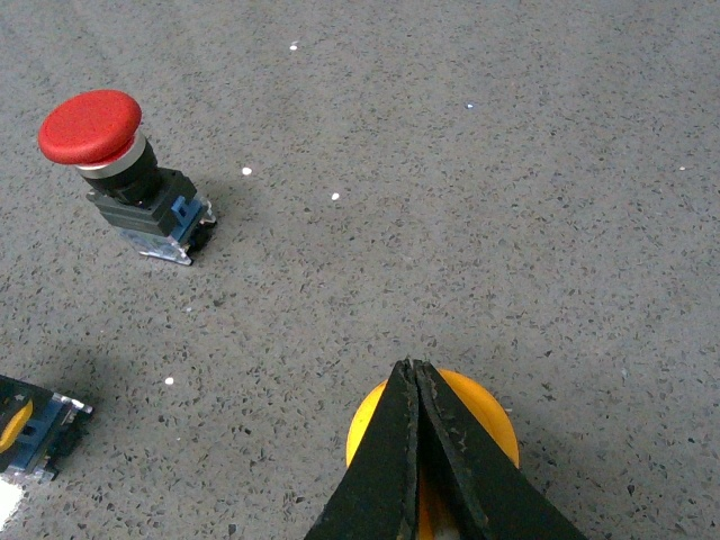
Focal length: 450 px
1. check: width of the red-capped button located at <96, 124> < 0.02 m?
No
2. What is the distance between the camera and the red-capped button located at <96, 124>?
Roughly 0.170 m from the viewpoint.
